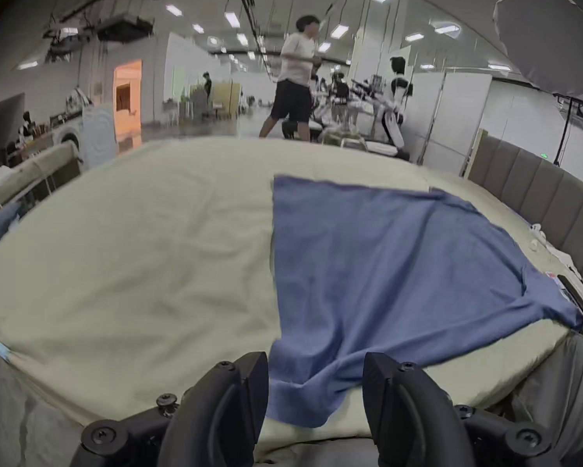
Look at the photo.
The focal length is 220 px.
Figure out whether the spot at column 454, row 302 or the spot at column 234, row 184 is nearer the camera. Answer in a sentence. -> The spot at column 454, row 302 is in front.
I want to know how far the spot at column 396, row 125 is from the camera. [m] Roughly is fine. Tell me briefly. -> Roughly 2.4 metres.
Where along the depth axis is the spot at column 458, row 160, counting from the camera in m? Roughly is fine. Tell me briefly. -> Estimated at 2.3 metres.
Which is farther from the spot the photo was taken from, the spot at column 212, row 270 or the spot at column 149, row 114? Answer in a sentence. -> The spot at column 149, row 114 is further.
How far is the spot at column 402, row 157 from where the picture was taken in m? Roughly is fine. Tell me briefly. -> Approximately 2.5 metres.
